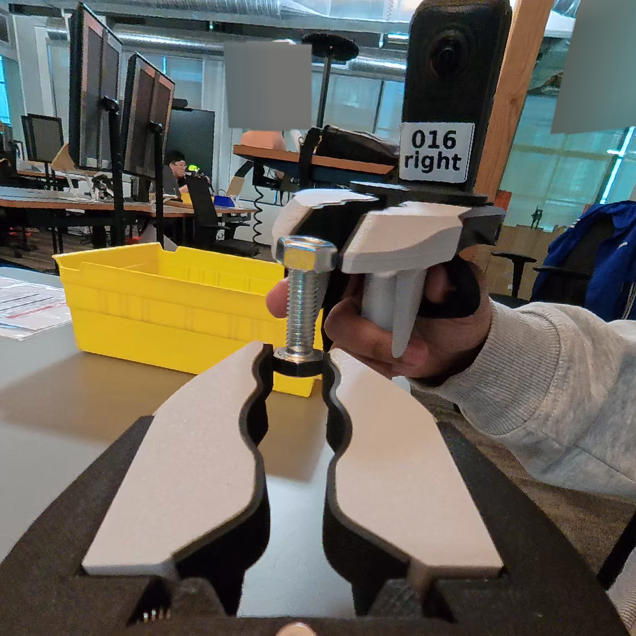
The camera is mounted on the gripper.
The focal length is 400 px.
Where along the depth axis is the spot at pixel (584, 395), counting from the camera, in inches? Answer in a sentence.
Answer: The spot at pixel (584, 395) appears at a camera distance of 10 inches.
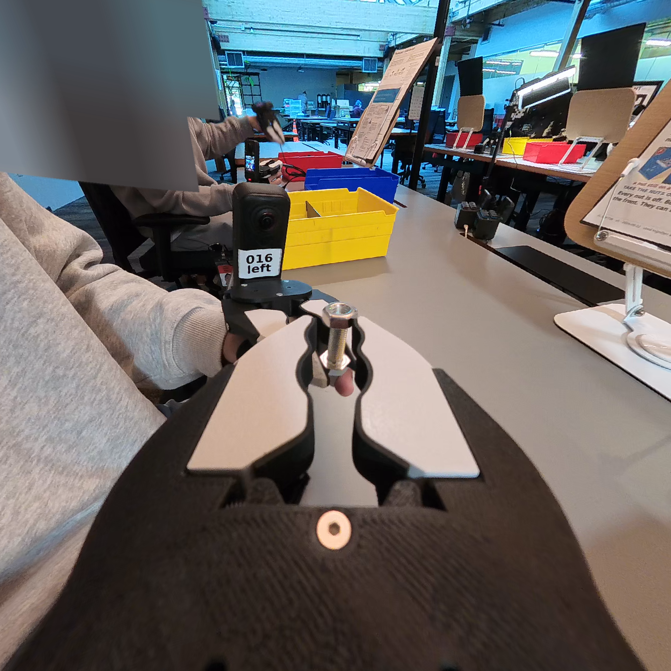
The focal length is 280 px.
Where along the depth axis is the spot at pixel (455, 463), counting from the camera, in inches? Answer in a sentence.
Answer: The spot at pixel (455, 463) appears at a camera distance of 3 inches.
